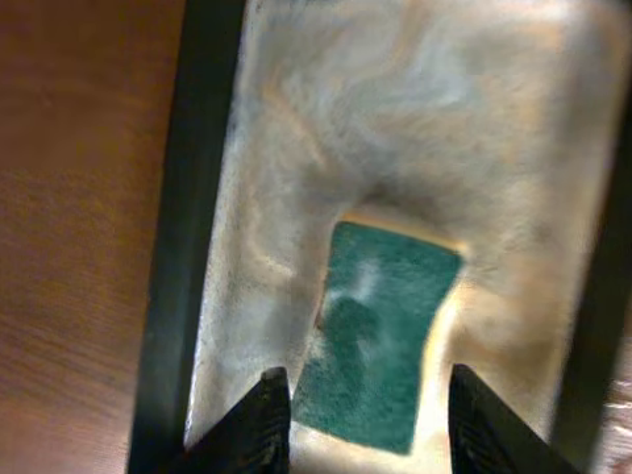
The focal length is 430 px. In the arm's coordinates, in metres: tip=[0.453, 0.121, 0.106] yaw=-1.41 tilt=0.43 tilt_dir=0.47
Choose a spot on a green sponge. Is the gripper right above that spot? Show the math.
Green sponge: pixel (379, 336)
Going straight down, the gripper lands at: (396, 312)
Offset right in the picture ≈ -0.007 m
Offset up in the picture ≈ -0.010 m
Picture right, in the arm's axes = (cos(yaw), sin(yaw)) = (cos(-1.41), sin(-1.41)) = (0.160, -0.987)
Picture up, in the arm's axes = (-sin(yaw), cos(yaw)) = (0.987, 0.160)
Move = offset right × picture right + offset up × picture up = -0.007 × (0.160, -0.987) + (-0.010) × (0.987, 0.160) = (-0.011, 0.005) m
Goal = tip + move = (0.453, 0.121) + (-0.011, 0.005) = (0.442, 0.126) m
Distance to move = √((-0.011)² + 0.005²) = 0.012 m
Lined up (within 0.02 m)? 0.012 < 0.02, so yes
